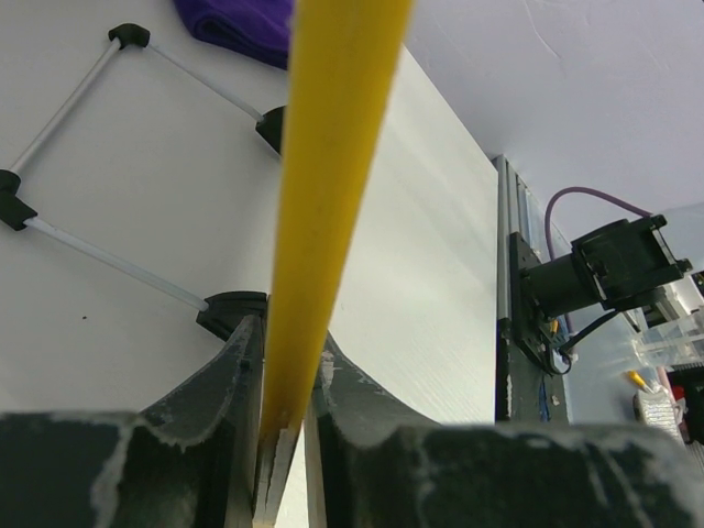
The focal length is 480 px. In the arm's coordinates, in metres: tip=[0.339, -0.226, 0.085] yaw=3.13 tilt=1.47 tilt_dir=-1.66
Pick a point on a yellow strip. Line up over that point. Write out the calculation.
Yellow strip: pixel (349, 32)
Going straight down, the gripper lands at: (156, 392)
Gap right in the image ≈ -0.065 m (measured parallel to the ground, though from here the point appears right of the landing spot)
Gap up in the image ≈ -0.026 m (measured parallel to the ground, though from here the point appears above the landing spot)
Image right, in the arm's axes = (cos(yaw), sin(yaw)) = (cos(3.13), sin(3.13)) = (-1.000, 0.012)
Image up, in the arm's axes = (-sin(yaw), cos(yaw)) = (-0.012, -1.000)
Move = gap right * image right + gap up * image up = -0.065 * (-1.000, 0.012) + (-0.026) * (-0.012, -1.000) = (0.065, 0.025) m
New position = tip + move = (0.339, -0.226) + (0.065, 0.025) = (0.404, -0.201) m
Distance to move = sqrt(0.065^2 + 0.025^2) = 0.070 m
Already lined up (within 0.02 m)? 0.070 >= 0.02, so no
